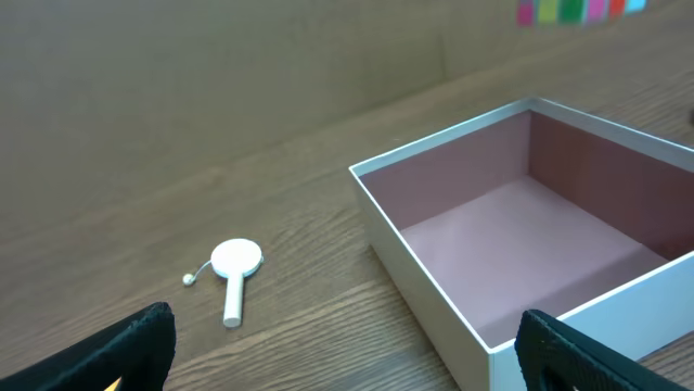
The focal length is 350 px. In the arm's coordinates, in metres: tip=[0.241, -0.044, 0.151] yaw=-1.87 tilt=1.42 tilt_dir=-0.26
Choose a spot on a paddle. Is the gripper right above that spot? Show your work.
Paddle: at (235, 266)
Going straight down, the gripper lands: below the image
Gap right in the image ≈ -0.147 m
Gap up in the image ≈ 0.186 m
Image right, in the arm's axes = (cos(yaw), sin(yaw)) = (cos(-1.87), sin(-1.87)) = (-0.295, -0.956)
Image up, in the arm's axes = (-sin(yaw), cos(yaw)) = (0.956, -0.295)
Move = gap right × image right + gap up × image up = -0.147 × (-0.295, -0.956) + 0.186 × (0.956, -0.295) = (0.221, 0.086) m
Goal = tip + move = (0.241, -0.044) + (0.221, 0.086) = (0.462, 0.042) m
Length of the move = √(0.221² + 0.086²) = 0.237 m
Lined up (within 0.02 m)? 0.237 ≥ 0.02, so no
